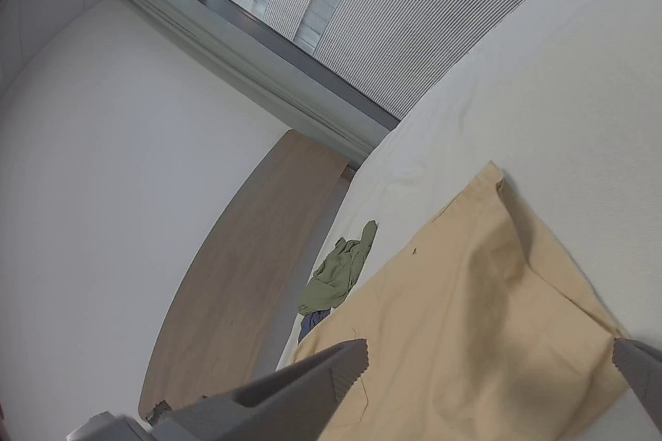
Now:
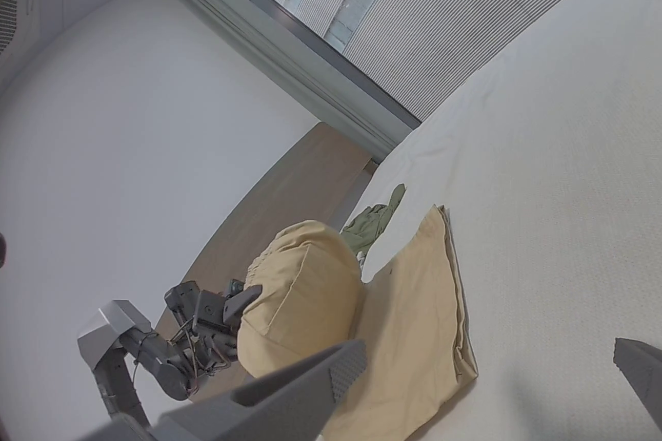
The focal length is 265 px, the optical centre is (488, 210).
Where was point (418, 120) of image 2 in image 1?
[395, 119]
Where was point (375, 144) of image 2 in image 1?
[351, 148]
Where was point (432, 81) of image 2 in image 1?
[408, 76]
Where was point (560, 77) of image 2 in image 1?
[567, 108]
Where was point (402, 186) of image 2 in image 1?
[374, 223]
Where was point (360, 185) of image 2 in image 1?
[336, 197]
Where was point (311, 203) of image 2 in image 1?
[286, 223]
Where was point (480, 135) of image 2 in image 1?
[458, 181]
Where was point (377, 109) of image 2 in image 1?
[350, 111]
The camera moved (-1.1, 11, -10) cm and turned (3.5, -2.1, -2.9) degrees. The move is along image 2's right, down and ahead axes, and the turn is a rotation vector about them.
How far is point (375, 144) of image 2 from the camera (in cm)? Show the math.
Same point in image 1: (351, 148)
Lens distortion: too large to triangulate
Depth by eye ~ 154.2 cm
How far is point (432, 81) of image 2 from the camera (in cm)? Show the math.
Same point in image 1: (408, 76)
Lens distortion: too large to triangulate
Depth by eye ~ 150.2 cm
